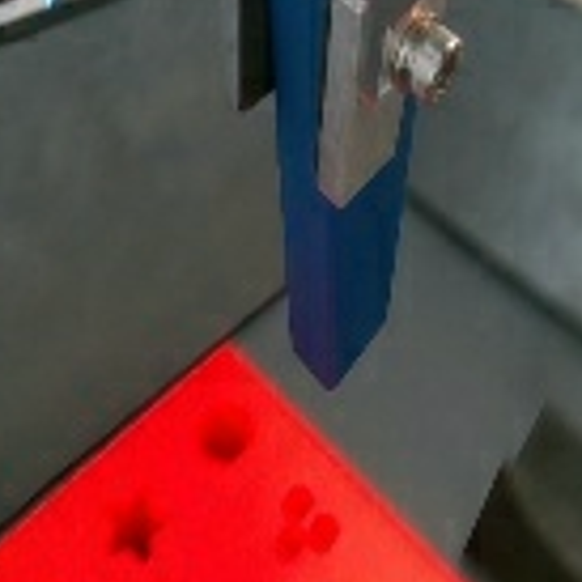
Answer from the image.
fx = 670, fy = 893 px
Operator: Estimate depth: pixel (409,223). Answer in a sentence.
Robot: Pixel (409,223) has a depth from the camera of 656 mm.
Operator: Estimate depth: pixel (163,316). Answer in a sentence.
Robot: Pixel (163,316) has a depth from the camera of 488 mm.
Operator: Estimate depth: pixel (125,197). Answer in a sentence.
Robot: Pixel (125,197) has a depth from the camera of 471 mm.
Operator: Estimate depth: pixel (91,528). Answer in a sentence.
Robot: Pixel (91,528) has a depth from the camera of 367 mm.
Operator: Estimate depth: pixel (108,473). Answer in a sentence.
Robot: Pixel (108,473) has a depth from the camera of 388 mm.
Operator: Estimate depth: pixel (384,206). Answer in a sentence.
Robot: Pixel (384,206) has a depth from the camera of 182 mm.
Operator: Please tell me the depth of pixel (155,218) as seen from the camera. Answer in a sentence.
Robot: Pixel (155,218) sits 486 mm from the camera.
